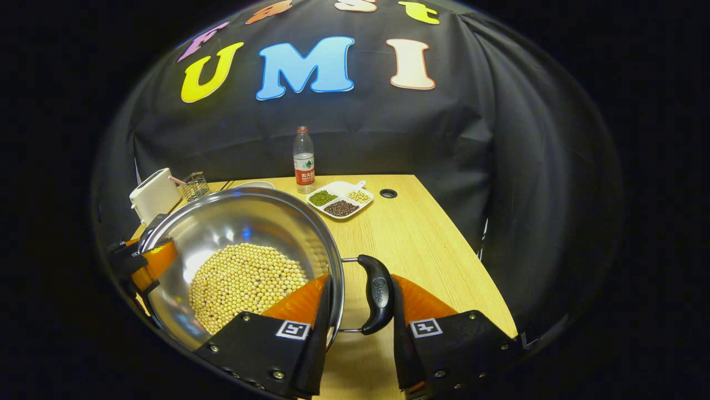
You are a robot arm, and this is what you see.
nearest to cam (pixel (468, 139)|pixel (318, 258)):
pixel (318, 258)
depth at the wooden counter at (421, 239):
36.8 cm
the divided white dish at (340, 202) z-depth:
47.6 cm
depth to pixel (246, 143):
54.3 cm
